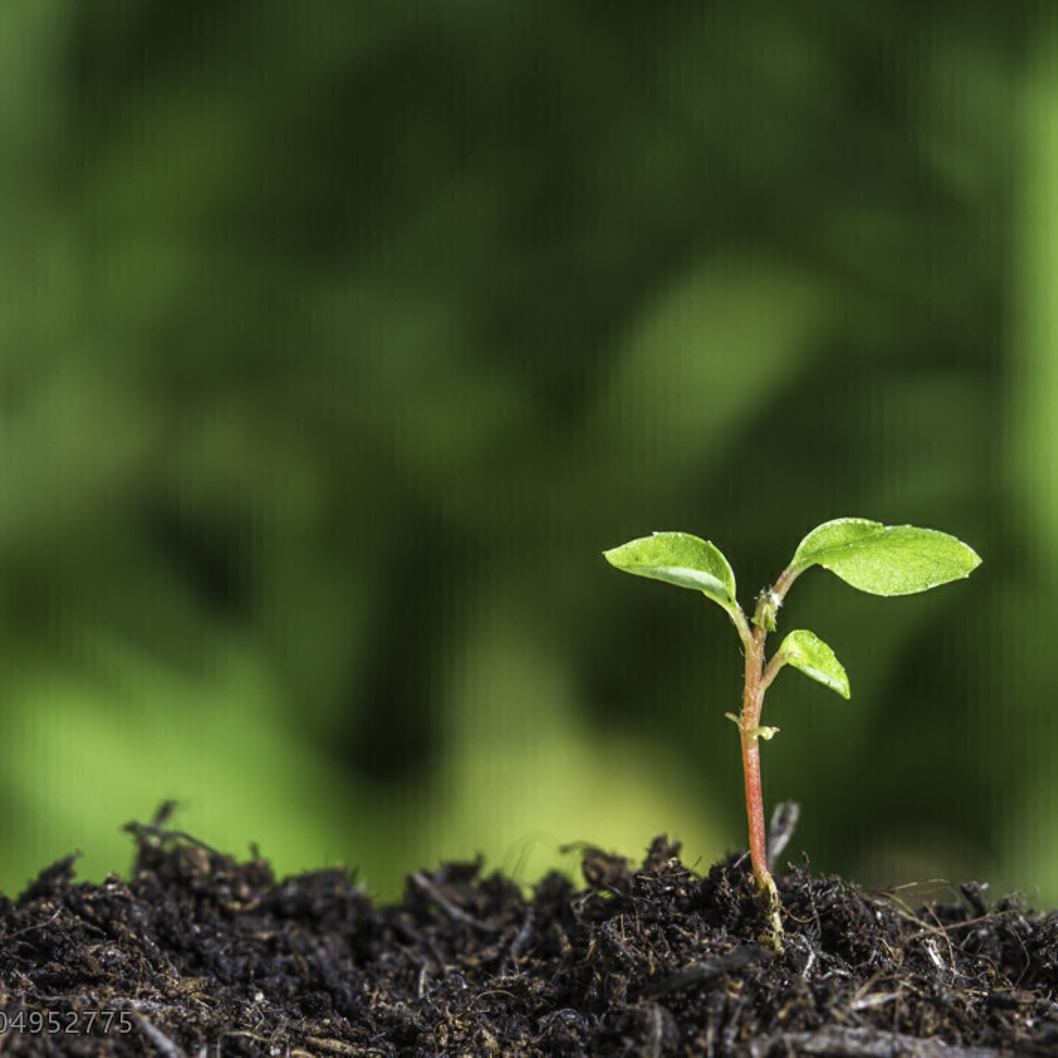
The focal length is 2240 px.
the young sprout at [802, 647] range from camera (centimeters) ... 24.4
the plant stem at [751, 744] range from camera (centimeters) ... 25.2
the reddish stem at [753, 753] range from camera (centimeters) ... 25.3
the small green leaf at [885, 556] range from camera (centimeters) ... 24.5
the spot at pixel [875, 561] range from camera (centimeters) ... 24.5
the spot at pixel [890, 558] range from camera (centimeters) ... 24.4
